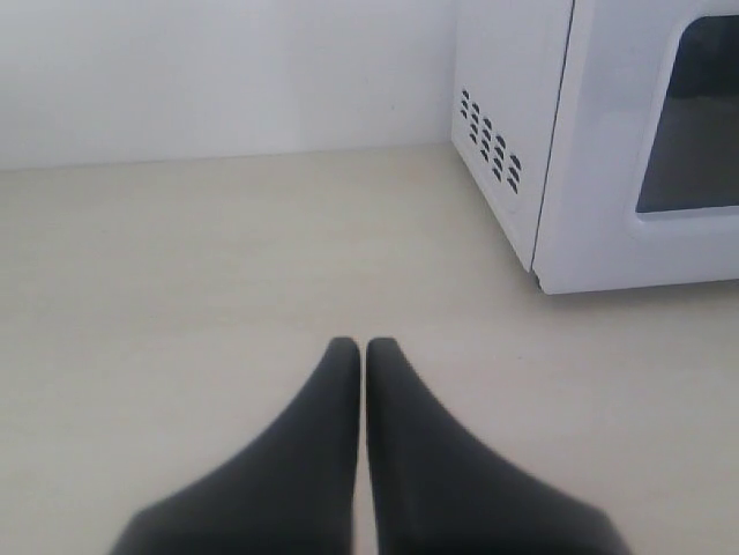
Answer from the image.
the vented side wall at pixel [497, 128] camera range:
47.2 centimetres
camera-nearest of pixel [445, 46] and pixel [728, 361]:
pixel [728, 361]
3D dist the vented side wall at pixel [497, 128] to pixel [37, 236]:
42.1 centimetres
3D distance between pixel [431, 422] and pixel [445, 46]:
56.8 centimetres
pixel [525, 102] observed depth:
39.9 centimetres
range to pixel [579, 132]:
32.8 centimetres
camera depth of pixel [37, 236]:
52.5 centimetres
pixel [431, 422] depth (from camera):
8.1 centimetres
